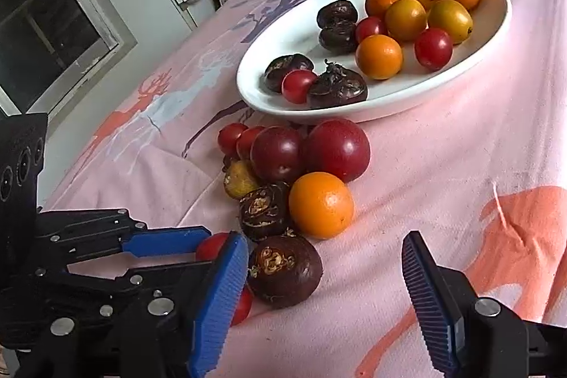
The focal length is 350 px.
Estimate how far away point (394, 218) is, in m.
0.188
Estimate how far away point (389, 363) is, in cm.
12.8
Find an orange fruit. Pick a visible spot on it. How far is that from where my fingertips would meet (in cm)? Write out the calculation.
Where the fingertips would meet: at (329, 247), depth ~ 12.9 cm
Orange fruit: at (322, 208), depth ~ 17.8 cm
Ahead = object depth - fingertip depth = 17.8 - 12.9 = 4.9 cm
Right of the fingertips ~ -0.3 cm
Down from the fingertips ~ -0.7 cm
Distance = sqrt(ahead**2 + right**2 + down**2) = sqrt(4.9**2 + (-0.3)**2 + (-0.7)**2) = 5.0 cm
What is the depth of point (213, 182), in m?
0.279
